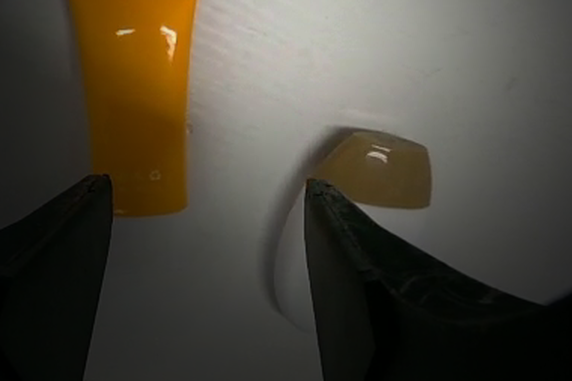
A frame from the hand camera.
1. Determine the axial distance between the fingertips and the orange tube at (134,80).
2.3 in
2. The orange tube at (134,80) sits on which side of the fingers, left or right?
left
